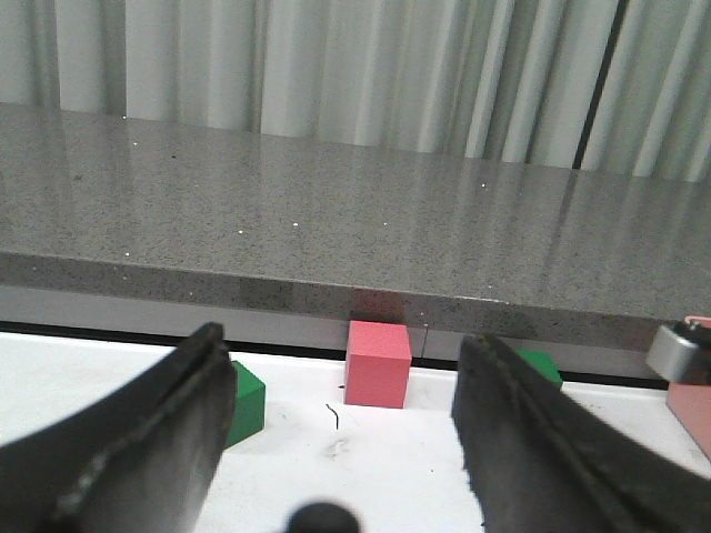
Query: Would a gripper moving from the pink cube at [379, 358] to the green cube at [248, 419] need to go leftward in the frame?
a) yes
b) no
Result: a)
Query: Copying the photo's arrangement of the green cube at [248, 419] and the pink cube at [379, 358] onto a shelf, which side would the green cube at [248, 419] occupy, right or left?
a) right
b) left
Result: b)
